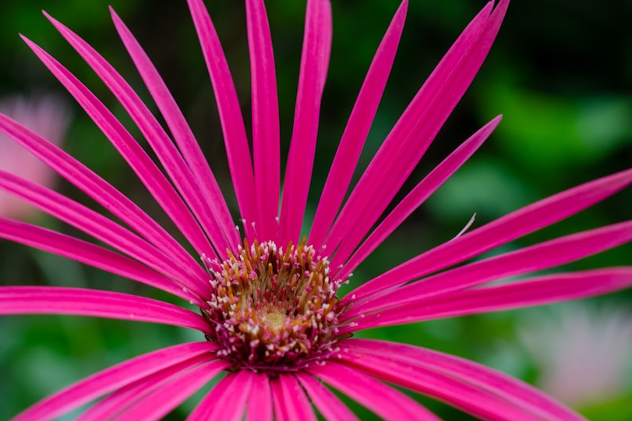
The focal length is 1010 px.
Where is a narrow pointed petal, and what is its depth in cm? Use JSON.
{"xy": [516, 295], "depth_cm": 12.8}
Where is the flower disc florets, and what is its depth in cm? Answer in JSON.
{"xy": [273, 307], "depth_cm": 15.9}
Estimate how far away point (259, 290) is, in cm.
15.9
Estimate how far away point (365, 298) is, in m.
0.149
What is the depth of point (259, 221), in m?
0.154
